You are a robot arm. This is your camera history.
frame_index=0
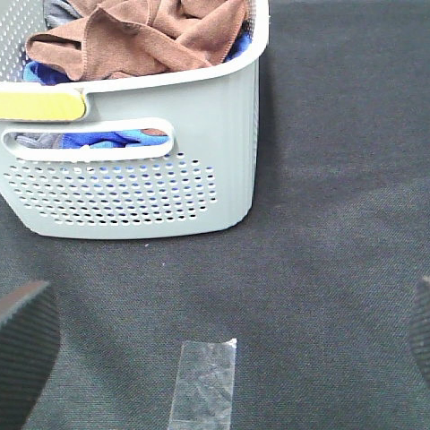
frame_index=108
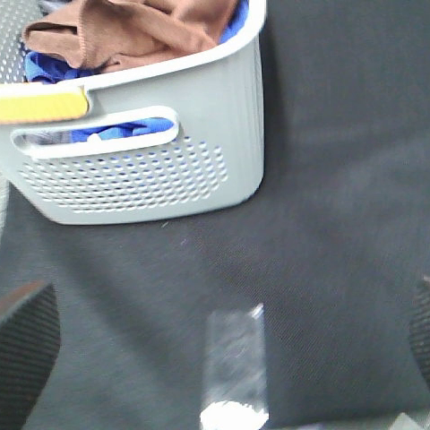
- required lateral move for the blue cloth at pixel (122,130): left
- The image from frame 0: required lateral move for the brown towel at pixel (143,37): left
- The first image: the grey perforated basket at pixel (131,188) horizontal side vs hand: left
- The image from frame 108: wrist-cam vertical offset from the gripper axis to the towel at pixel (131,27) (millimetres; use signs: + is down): -72
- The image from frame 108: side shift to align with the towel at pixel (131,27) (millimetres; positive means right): -97
